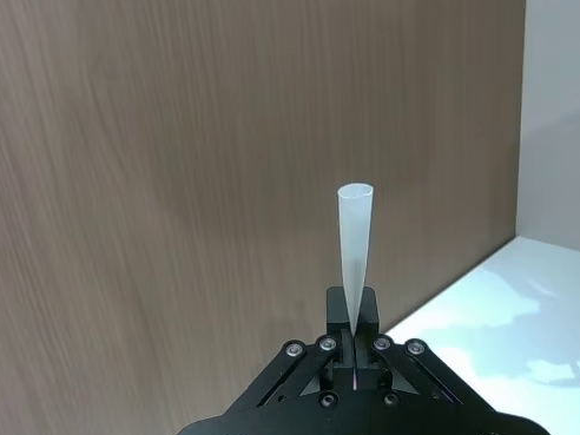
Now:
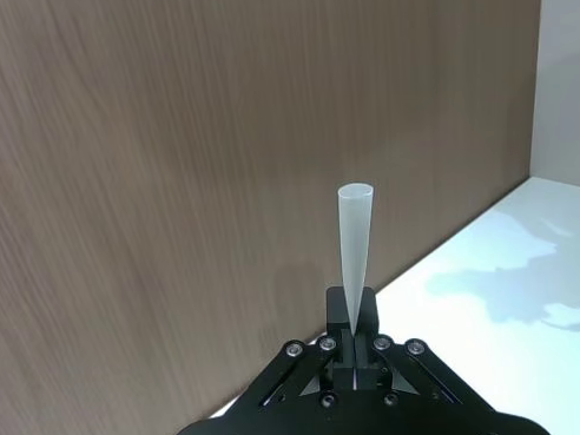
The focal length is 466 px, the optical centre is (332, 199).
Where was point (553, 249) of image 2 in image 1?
[537, 307]
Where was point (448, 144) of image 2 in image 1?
[437, 205]
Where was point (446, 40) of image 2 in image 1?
[434, 111]
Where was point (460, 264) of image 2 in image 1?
[448, 320]
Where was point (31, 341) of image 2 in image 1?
[44, 381]
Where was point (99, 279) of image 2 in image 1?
[110, 324]
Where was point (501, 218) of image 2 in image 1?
[488, 276]
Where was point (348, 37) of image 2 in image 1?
[345, 108]
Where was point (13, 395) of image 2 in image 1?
[22, 434]
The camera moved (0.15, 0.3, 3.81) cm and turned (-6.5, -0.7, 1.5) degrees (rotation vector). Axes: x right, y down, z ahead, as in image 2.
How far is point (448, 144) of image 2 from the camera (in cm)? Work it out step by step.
In image 1: (437, 205)
Lens distortion: small
Without the rotation = (437, 205) rotated by (6.5, 0.7, -1.5) degrees = (443, 149)
Shift in x = 443 - 448 = -5 px, too small to triangulate
Estimated depth ≈ 62.5 cm
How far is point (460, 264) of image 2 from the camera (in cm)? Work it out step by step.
In image 1: (448, 320)
Lens distortion: small
Without the rotation = (448, 320) rotated by (6.5, 0.7, -1.5) degrees = (454, 262)
Shift in x = 454 - 460 = -6 px, too small to triangulate
Estimated depth ≈ 63.0 cm
